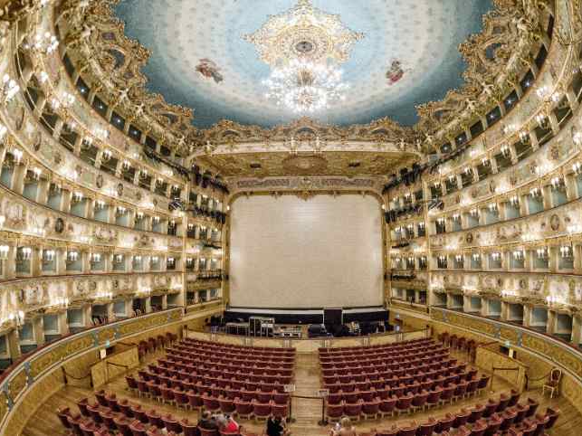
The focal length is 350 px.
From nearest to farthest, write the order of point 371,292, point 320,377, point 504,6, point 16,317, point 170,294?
point 16,317 < point 504,6 < point 320,377 < point 170,294 < point 371,292

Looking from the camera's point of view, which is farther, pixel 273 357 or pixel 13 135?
pixel 273 357

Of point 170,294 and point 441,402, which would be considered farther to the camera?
point 170,294

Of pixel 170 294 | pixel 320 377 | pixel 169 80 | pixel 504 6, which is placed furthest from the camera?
pixel 170 294

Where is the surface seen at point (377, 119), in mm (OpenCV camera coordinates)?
(5892, -6655, 23420)

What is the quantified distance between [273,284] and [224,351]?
38.6ft

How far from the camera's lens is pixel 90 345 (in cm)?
1632

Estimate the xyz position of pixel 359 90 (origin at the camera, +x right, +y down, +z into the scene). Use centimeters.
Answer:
(397, -738, 1995)

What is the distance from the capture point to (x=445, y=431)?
388 inches

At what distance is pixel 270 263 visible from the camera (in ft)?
99.8

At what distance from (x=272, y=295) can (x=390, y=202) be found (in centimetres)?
1305

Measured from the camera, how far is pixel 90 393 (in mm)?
14091

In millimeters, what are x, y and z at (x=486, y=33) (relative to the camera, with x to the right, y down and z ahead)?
(8417, -7930, 14767)

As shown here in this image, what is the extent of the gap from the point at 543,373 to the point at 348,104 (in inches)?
660

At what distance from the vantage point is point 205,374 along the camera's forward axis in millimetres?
14612

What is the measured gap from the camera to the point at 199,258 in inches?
1108

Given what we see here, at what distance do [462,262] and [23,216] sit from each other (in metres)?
22.8

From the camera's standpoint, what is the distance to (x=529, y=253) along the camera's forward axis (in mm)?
16021

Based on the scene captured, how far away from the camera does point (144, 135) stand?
22586 mm

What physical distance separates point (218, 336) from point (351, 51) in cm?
1763

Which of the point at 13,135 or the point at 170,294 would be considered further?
the point at 170,294

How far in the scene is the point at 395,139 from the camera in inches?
978

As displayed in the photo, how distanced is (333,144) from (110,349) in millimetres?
18479
